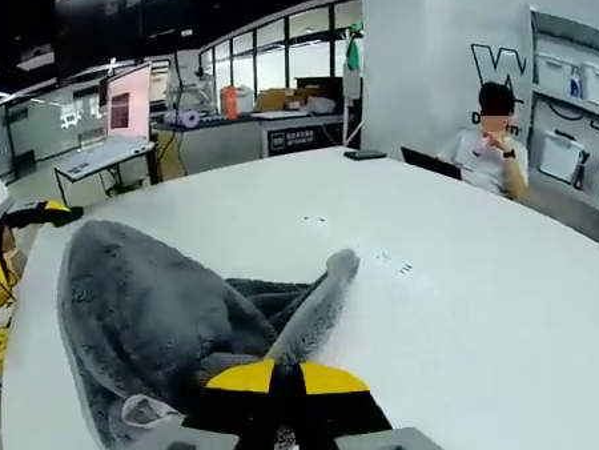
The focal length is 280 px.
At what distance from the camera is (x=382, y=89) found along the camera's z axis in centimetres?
255.8

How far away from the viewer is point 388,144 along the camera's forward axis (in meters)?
2.731

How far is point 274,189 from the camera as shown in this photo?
716 millimetres

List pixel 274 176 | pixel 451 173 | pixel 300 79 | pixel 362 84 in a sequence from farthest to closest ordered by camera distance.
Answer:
pixel 300 79, pixel 362 84, pixel 451 173, pixel 274 176

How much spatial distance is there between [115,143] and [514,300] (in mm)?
1086

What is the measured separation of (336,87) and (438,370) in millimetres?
3324

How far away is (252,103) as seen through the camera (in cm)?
275.9

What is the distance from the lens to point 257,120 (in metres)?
2.202

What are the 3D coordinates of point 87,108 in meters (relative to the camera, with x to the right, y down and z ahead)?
(-4.286, -2.412, 4.125)

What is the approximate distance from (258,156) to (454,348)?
7.378 ft

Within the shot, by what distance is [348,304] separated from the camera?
35.0cm

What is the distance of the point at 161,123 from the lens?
2264 mm

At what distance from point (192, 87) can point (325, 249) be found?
169.71 inches

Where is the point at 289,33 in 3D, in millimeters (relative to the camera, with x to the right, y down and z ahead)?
(-128, -3147, 3834)

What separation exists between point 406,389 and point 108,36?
1034 millimetres

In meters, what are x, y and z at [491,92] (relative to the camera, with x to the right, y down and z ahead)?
(1.102, -0.752, 1.184)

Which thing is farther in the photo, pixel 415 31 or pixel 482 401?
pixel 415 31

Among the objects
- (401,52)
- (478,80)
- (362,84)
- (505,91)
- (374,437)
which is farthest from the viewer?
(362,84)

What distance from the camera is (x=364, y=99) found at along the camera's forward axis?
2722mm

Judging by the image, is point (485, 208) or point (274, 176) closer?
point (485, 208)

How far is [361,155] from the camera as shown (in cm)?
101.7

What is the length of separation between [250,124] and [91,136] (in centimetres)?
457.1

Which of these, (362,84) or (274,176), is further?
(362,84)
